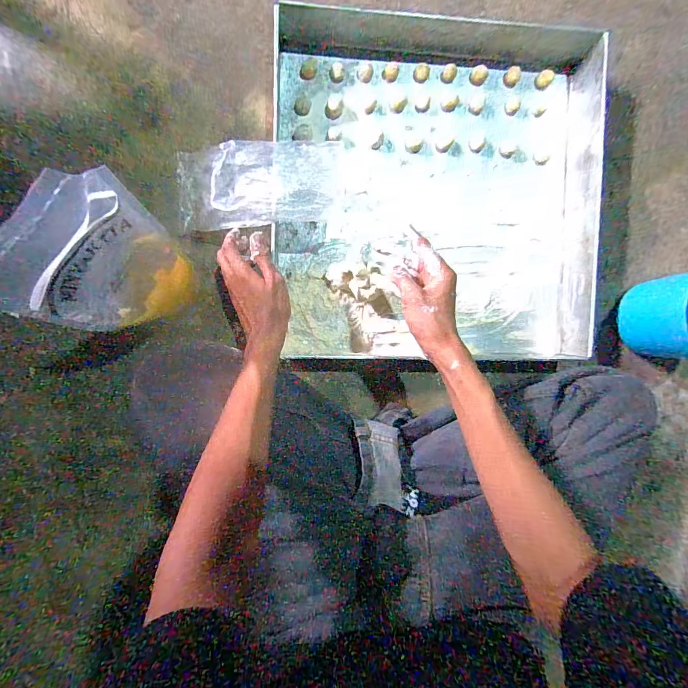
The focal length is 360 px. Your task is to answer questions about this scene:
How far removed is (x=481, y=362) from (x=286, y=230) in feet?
1.130

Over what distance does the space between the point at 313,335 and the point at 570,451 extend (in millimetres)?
368

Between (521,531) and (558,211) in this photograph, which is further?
(558,211)

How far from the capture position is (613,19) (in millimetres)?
552

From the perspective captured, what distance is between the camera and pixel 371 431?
482 mm

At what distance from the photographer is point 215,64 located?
1.630 feet

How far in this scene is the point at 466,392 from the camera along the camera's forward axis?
38.3 centimetres

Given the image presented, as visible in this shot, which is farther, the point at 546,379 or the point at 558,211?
the point at 558,211

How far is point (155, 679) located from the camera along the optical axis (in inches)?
11.52

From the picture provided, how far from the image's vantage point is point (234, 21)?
0.493 meters

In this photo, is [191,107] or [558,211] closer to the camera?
[191,107]

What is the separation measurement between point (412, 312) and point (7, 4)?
65.5 centimetres

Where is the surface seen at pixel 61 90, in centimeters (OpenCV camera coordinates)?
(-38.0, -34.1, 47.8)

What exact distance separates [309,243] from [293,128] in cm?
15.7

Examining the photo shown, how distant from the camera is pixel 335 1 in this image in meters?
0.509

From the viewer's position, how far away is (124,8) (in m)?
0.483

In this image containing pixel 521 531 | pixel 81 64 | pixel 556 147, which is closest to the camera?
pixel 521 531

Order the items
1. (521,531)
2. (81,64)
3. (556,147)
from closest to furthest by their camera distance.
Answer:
1. (521,531)
2. (81,64)
3. (556,147)

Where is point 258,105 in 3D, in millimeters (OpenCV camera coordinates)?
(-120, -332, 506)

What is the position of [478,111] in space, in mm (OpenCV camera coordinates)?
(195, -341, 545)

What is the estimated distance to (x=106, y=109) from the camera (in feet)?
1.596

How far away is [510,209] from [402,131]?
0.198 m

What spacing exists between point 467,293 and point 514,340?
10.3 cm
